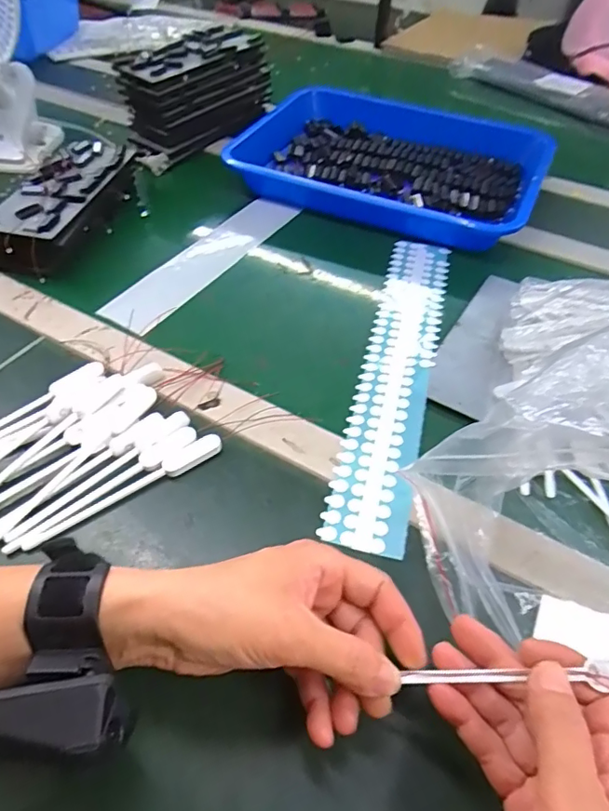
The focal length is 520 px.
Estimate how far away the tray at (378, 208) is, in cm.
67.7
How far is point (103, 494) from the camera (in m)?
0.364
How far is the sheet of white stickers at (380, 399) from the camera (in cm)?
47.3
